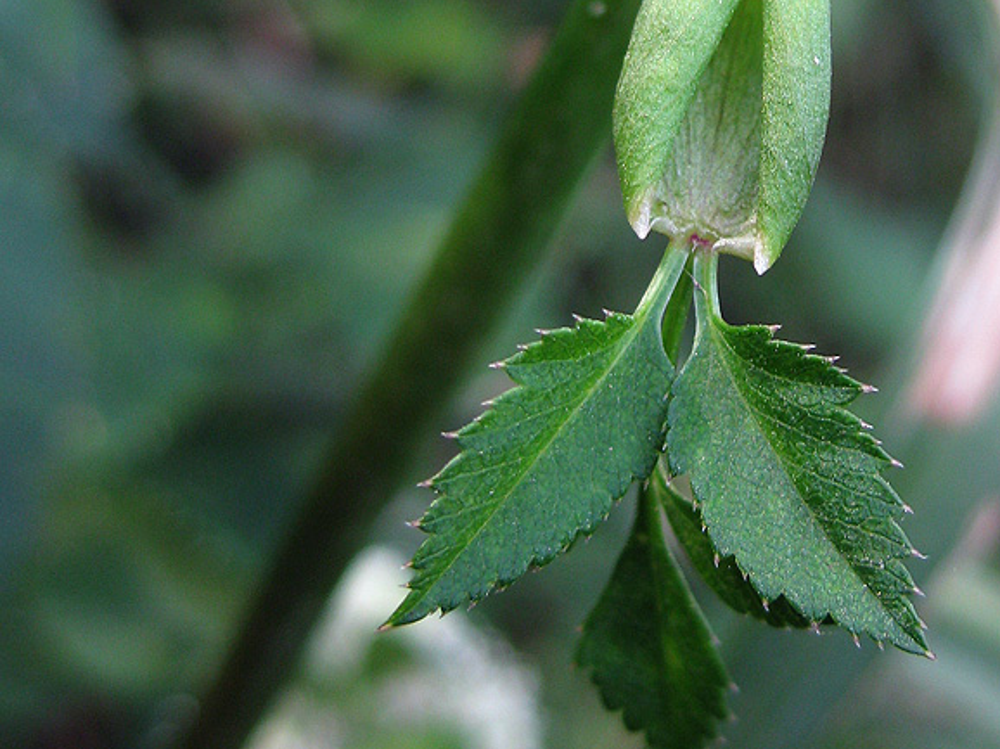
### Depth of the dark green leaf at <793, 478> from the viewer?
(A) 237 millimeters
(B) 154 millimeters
B

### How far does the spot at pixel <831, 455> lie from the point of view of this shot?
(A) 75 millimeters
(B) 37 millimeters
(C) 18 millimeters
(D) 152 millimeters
D

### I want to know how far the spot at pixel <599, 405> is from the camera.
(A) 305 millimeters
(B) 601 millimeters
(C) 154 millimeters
C

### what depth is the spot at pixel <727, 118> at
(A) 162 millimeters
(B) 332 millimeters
A

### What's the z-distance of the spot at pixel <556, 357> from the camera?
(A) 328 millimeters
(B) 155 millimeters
B

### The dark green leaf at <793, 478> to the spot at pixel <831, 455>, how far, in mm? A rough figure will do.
4 millimeters

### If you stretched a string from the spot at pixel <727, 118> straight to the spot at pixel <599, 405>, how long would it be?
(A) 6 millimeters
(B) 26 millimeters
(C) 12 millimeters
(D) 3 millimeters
B

